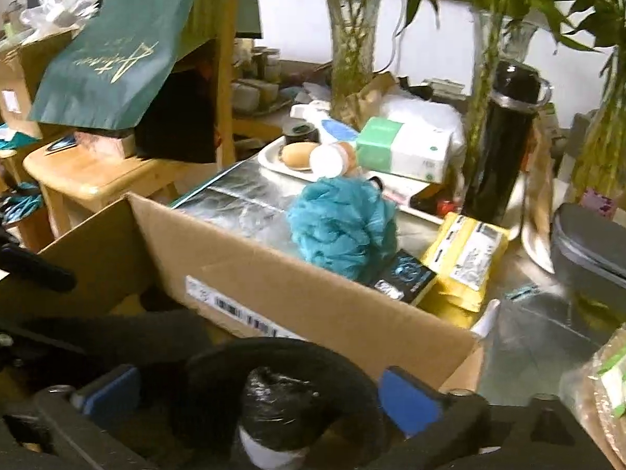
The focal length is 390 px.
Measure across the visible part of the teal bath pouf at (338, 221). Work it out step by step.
Physical span ≈ 12.4 cm
Edge pixels: (292, 202), (397, 245)
Span in the image = √((397 − 292)² + (245 − 202)²) = 113 px
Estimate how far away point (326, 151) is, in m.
0.54
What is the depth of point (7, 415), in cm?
7.0
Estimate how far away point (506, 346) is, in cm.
34.9
